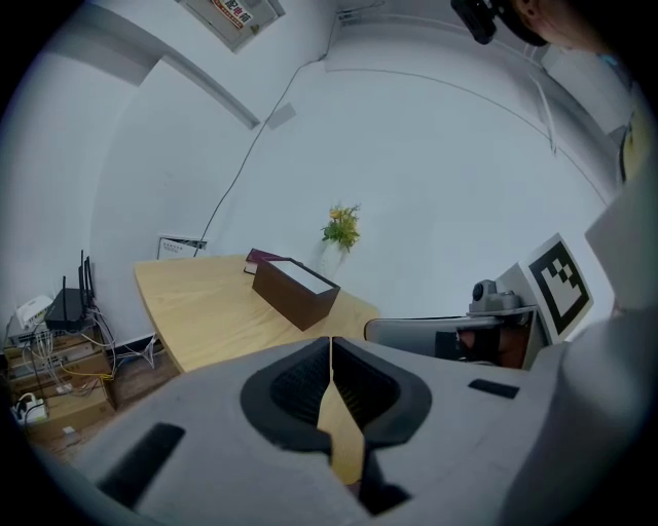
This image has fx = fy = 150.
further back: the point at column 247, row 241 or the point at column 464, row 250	point at column 247, row 241
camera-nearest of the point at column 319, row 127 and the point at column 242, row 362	point at column 242, row 362
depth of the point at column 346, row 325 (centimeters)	42.4
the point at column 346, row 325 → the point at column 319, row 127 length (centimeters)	97.0
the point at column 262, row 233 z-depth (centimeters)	80.0
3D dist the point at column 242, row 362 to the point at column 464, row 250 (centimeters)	76.6
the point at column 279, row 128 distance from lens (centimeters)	77.1
